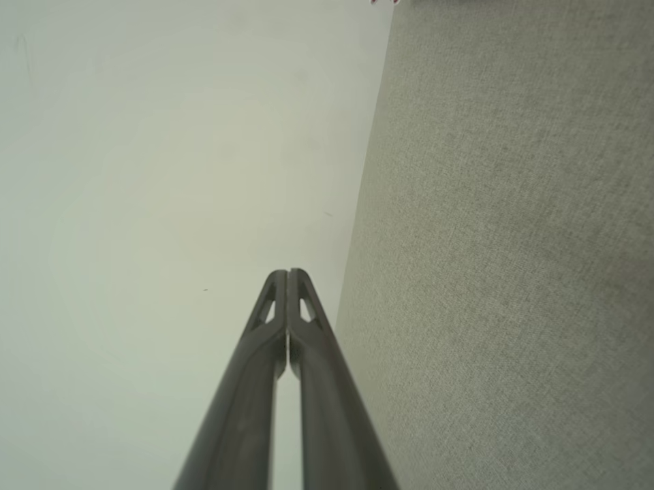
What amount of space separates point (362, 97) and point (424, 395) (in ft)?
1.613

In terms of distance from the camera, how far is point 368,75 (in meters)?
0.576

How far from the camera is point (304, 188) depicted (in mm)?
613

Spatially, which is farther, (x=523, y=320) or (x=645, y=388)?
(x=523, y=320)

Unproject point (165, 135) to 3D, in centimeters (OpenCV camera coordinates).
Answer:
(-25.8, -17.5, 52.8)

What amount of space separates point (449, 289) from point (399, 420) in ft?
0.436

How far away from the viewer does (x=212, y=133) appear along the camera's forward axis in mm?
556

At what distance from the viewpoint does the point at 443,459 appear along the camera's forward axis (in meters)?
0.223

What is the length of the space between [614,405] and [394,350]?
184 millimetres

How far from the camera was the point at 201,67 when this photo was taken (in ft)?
1.736

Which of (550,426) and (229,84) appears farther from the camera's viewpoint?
(229,84)

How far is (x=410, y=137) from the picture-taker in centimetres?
31.5

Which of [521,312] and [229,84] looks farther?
[229,84]

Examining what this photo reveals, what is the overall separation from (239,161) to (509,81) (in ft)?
1.505

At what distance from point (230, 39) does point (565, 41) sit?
1.630ft

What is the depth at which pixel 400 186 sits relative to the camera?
32.8 cm

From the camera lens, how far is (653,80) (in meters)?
0.131

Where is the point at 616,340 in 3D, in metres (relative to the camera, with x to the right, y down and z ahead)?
(0.115, 0.038, 0.135)

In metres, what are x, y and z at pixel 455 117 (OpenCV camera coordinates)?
(0.090, -0.089, 0.248)

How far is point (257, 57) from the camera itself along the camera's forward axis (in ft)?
1.774

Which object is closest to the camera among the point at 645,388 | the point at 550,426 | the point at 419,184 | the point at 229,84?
the point at 645,388

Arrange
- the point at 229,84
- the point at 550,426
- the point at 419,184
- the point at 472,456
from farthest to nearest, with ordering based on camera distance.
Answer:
the point at 229,84
the point at 419,184
the point at 472,456
the point at 550,426
